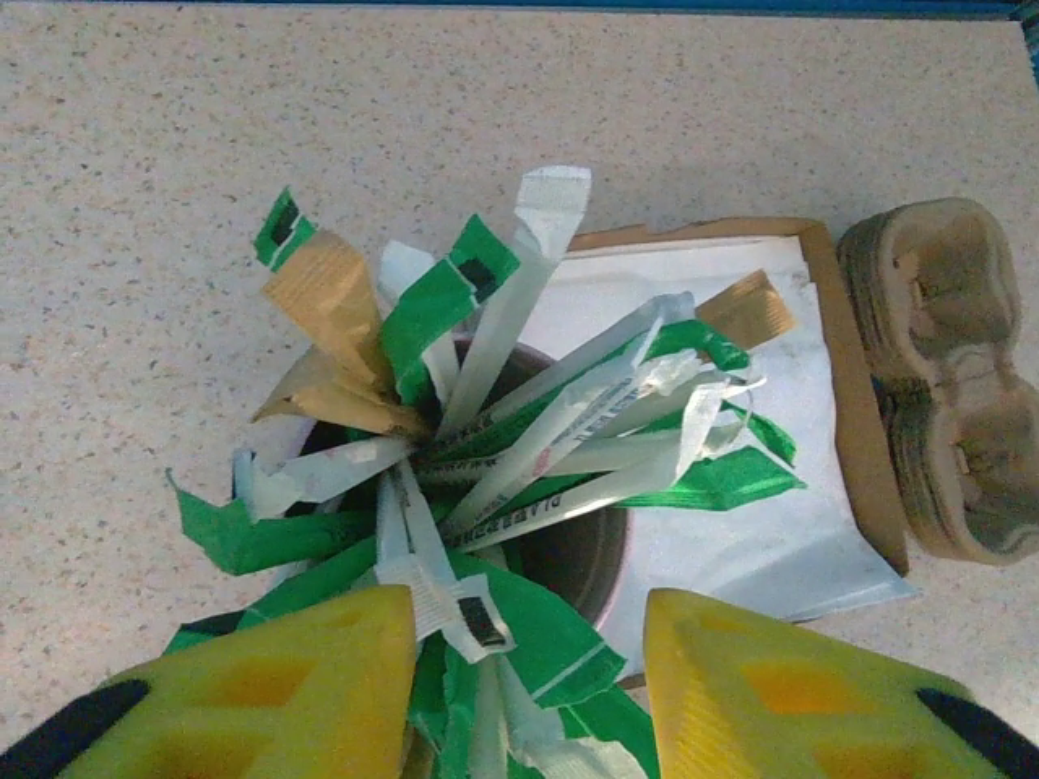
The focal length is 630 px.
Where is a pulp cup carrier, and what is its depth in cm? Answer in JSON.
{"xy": [950, 382], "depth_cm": 36.5}
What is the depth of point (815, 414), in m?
0.370
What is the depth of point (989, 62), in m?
0.526
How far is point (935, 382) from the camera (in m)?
0.364
